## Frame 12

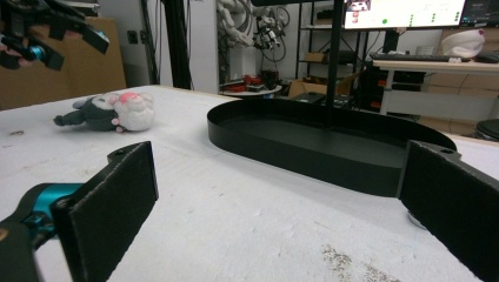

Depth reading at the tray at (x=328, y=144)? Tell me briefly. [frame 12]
0.33 m, roughly.
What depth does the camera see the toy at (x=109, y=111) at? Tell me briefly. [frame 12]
Estimated at 0.36 m.
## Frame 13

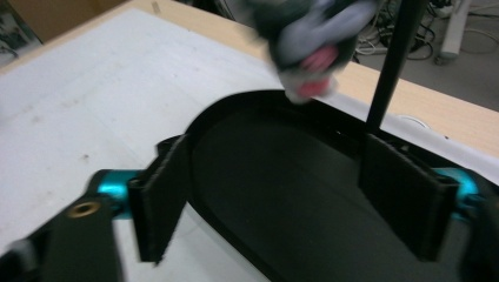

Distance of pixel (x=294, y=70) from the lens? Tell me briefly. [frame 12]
About 3.50 m from the camera.
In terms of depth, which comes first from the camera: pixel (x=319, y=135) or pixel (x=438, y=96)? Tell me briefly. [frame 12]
Pretty sure it's pixel (x=319, y=135).
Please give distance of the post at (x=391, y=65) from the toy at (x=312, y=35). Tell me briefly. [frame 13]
roughly 0.05 m
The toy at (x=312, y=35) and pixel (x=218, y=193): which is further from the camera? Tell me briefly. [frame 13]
Pixel (x=218, y=193), it's more distant.
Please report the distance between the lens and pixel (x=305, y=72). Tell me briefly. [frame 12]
Approximately 3.44 m.
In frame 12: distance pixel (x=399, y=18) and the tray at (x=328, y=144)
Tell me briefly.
Best guess: 1.51 m.
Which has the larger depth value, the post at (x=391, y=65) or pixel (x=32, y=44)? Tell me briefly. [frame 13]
Pixel (x=32, y=44) sits farther back.
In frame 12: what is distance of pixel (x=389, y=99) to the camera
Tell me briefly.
Its depth is about 1.71 m.
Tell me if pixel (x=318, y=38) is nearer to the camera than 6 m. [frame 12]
Yes
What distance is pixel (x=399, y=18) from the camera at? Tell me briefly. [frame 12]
Maybe 1.44 m.
